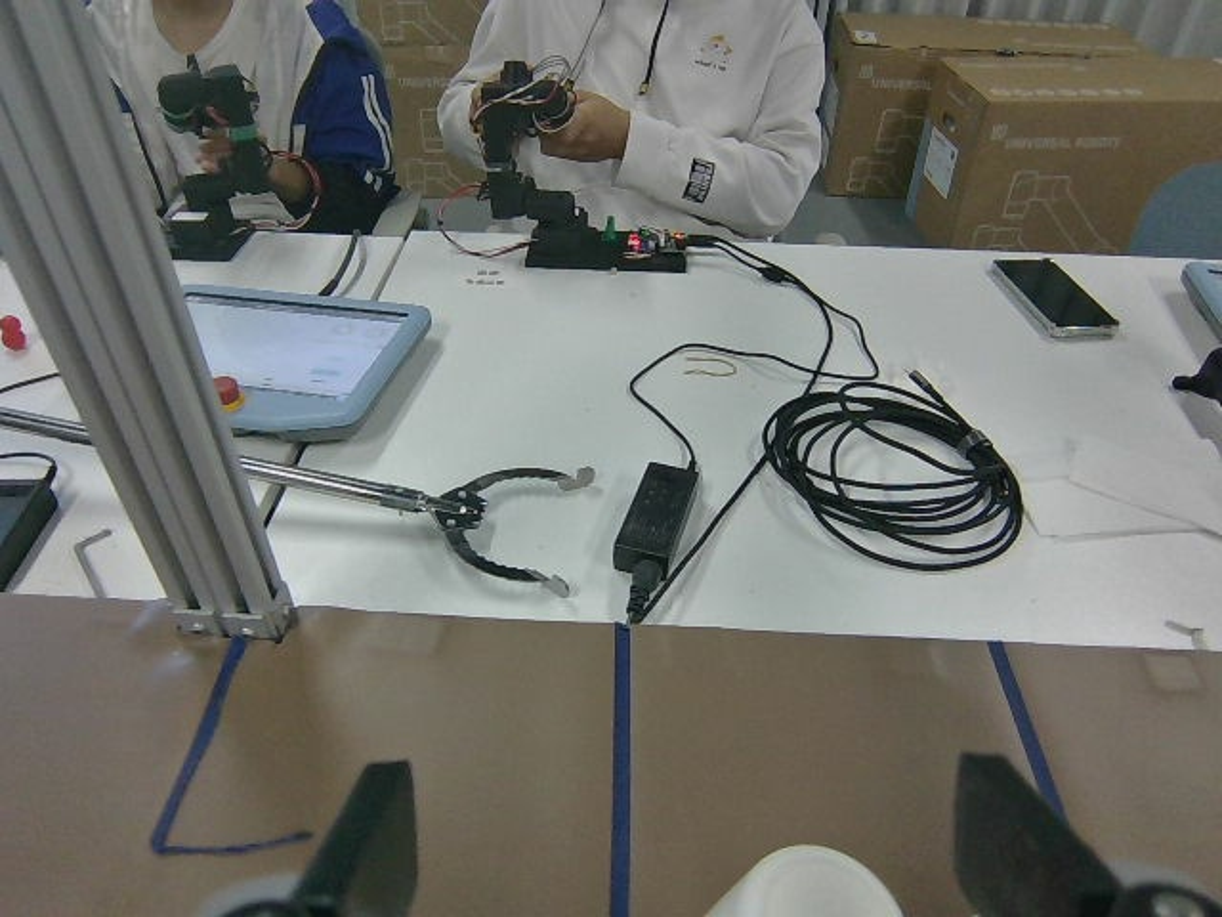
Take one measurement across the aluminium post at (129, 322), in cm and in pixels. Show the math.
Physical size ≈ 6.6 cm
Opposite edges: (48, 351), (184, 304)
Apparent size = √((184 - 48)² + (351 - 304)²) = 144 px
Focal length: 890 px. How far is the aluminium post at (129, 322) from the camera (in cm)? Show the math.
Distance = focal length · physical size / apparent size = 890 · 6.6 / 144 = 40.8 cm
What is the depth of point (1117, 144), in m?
2.39
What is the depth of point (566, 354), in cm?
94.3
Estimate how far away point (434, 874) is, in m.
0.45
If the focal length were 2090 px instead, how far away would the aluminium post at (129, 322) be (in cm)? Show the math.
Distance = focal length · physical size / apparent size = 2090 · 6.6 / 144 = 95.8 cm
